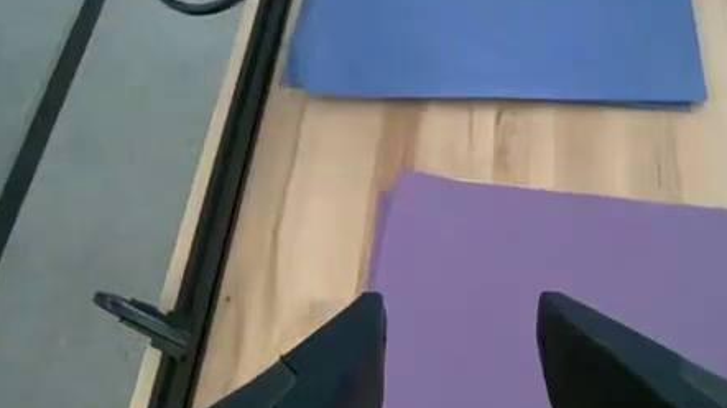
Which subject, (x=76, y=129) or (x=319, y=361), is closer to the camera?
(x=319, y=361)

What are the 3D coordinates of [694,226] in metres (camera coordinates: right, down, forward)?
(0.222, 0.015, 0.334)

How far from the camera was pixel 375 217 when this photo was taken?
15.18 inches

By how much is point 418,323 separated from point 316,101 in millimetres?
201

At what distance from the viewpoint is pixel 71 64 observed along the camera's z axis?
1552 mm

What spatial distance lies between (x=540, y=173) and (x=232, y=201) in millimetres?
227

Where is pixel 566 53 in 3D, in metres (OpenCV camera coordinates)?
(0.161, -0.119, 0.412)

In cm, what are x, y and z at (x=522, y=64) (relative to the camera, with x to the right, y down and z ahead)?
(12.6, -11.0, 41.5)

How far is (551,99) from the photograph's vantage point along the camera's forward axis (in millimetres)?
397

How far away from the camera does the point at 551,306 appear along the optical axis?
94mm

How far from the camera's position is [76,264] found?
128.5 centimetres

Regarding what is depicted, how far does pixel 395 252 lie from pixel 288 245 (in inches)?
3.09

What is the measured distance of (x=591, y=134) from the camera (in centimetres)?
37.9

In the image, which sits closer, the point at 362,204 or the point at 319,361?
the point at 319,361

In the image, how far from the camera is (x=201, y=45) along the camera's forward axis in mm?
1501

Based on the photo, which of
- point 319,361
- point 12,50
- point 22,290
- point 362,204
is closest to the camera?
point 319,361

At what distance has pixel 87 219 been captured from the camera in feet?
4.370

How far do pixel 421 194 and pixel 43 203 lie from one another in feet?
4.205

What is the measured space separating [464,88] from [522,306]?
17.8 centimetres

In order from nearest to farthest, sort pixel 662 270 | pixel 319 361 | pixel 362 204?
pixel 319 361 → pixel 662 270 → pixel 362 204

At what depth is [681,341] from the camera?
30.7 cm

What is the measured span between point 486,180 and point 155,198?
110.4 cm

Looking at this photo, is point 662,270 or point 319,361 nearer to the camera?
point 319,361
